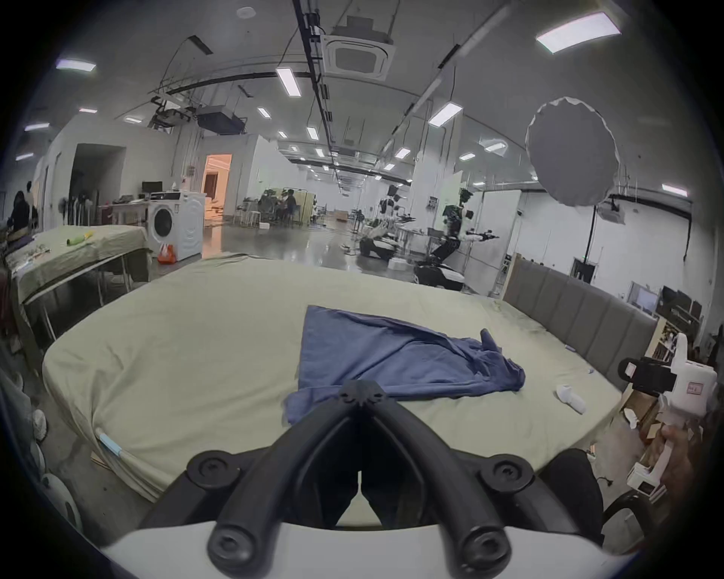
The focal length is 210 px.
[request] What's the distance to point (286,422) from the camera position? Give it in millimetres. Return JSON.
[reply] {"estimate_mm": 280}
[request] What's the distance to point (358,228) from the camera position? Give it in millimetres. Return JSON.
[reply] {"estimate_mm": 7545}
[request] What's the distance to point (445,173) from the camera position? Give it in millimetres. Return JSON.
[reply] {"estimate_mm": 5625}
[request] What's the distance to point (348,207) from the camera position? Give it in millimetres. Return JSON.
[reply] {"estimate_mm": 7769}
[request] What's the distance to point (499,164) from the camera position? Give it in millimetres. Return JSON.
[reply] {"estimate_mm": 6914}
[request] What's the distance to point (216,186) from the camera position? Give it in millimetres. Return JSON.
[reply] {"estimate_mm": 5822}
